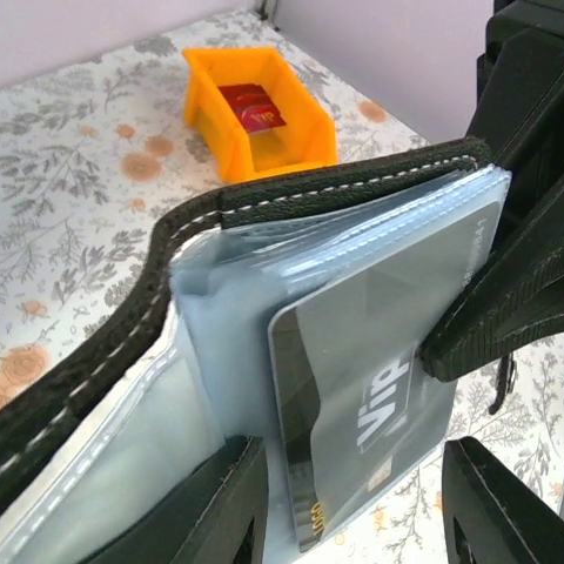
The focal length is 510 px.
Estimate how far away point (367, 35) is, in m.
0.799
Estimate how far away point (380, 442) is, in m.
0.123
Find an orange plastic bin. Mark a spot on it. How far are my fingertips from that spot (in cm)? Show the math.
Where the fingertips would meet: pixel (356, 464), depth ≈ 9.5 cm
Orange plastic bin: pixel (294, 147), depth ≈ 61.3 cm
Ahead = object depth - fingertip depth = 61.3 - 9.5 = 51.8 cm
Right of the fingertips ≈ -6.5 cm
Down from the fingertips ≈ -19.5 cm
Total distance = √(ahead² + right² + down²) = √(51.8² + (-6.5)² + (-19.5)²) = 55.7 cm
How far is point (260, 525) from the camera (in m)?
0.094
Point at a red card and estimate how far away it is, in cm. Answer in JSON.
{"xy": [249, 100], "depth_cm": 60.9}
